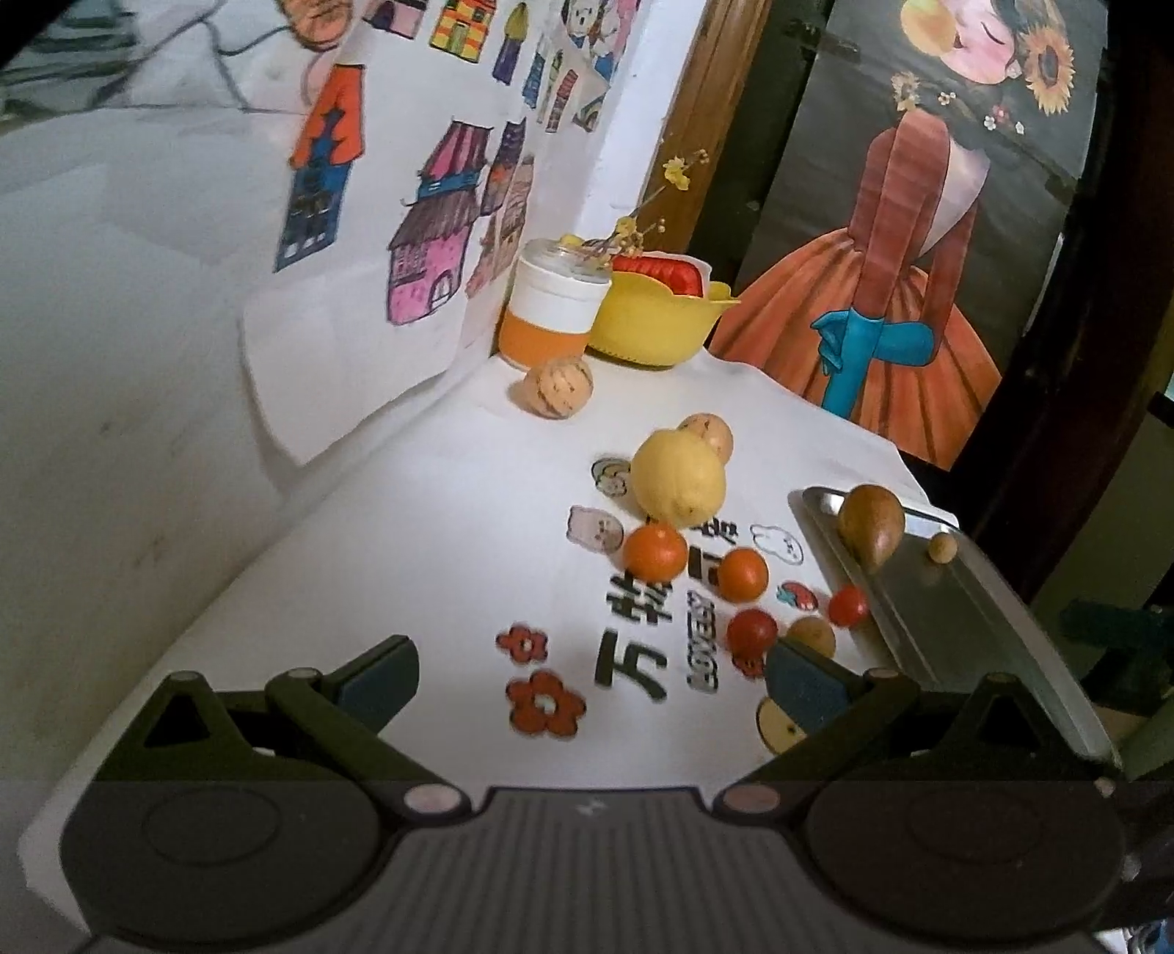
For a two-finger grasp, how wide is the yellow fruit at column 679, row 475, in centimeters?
5.8
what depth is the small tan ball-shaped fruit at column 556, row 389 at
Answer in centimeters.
37.7
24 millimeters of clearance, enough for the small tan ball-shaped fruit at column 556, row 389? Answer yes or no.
no
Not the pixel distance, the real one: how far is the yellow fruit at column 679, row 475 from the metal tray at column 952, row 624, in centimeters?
23.6
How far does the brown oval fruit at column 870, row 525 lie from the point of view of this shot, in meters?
0.337
